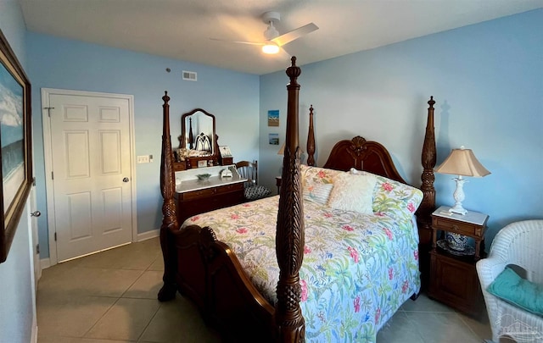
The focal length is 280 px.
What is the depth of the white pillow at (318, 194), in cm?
315.8
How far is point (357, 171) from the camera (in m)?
3.17
